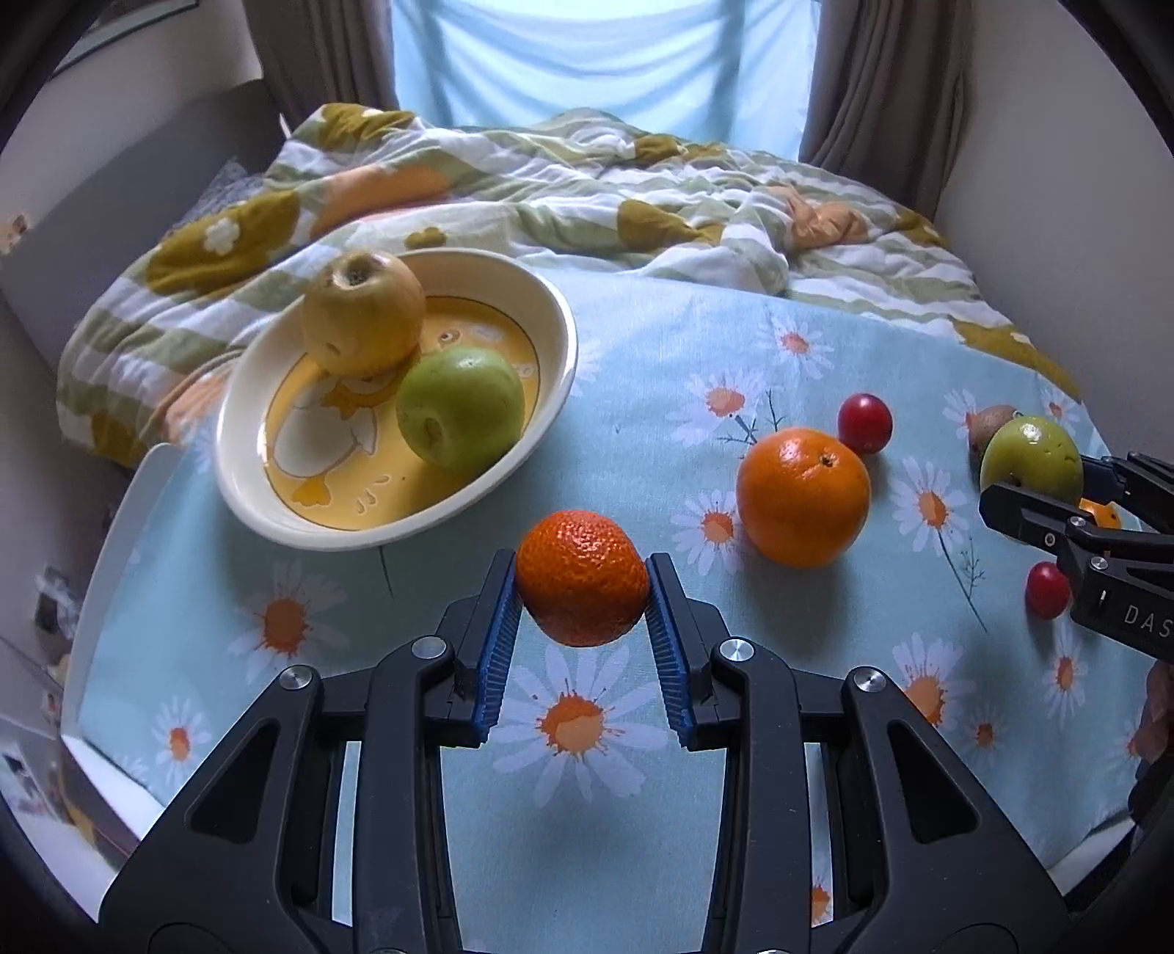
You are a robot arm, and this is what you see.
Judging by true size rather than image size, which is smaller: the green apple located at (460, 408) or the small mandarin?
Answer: the small mandarin
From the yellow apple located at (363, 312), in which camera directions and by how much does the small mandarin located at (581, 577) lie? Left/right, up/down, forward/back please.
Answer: right by 4.2 inches, down by 3.7 inches, back by 3.7 inches
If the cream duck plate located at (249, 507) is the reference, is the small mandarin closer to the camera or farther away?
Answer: closer
